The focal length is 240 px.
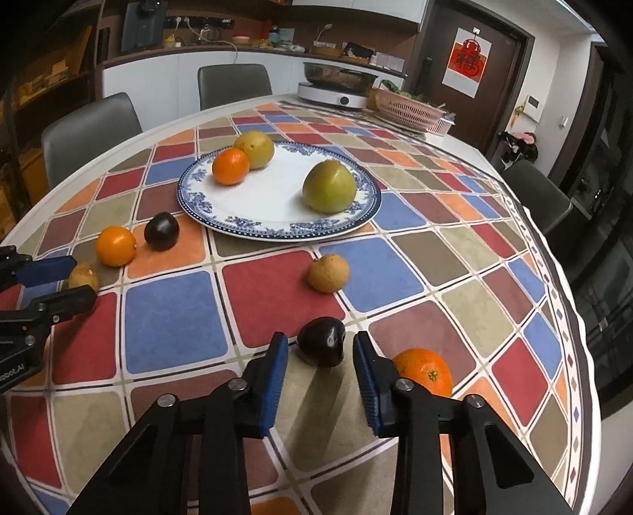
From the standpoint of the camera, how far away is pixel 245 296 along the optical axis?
153mm

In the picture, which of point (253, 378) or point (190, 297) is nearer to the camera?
point (253, 378)

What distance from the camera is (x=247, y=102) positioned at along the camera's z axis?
22.83 inches

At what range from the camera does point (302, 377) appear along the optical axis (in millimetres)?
125

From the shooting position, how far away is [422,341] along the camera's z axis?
0.501ft

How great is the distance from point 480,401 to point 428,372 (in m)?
0.04

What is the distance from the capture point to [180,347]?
0.12 m

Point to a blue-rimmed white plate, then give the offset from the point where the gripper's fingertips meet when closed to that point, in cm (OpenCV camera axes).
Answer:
(269, 206), offset (-4.8, -9.8, 8.8)

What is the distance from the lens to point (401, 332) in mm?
155

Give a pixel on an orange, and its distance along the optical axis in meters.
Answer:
(423, 372), 0.104 meters

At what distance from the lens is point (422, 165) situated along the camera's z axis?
0.41 meters

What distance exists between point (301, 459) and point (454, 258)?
22.2cm

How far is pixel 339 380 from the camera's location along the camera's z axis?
0.13m

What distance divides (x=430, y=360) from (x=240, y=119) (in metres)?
0.55

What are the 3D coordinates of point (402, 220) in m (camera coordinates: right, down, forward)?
(0.089, -0.056, 0.249)

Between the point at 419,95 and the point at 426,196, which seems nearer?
the point at 426,196

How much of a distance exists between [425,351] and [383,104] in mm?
735

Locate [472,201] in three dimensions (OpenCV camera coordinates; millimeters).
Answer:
(264, -124, 349)

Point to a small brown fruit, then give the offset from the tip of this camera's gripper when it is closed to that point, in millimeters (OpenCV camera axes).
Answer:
[328, 273], offset (4, -36, 23)

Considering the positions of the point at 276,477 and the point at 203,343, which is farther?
the point at 203,343
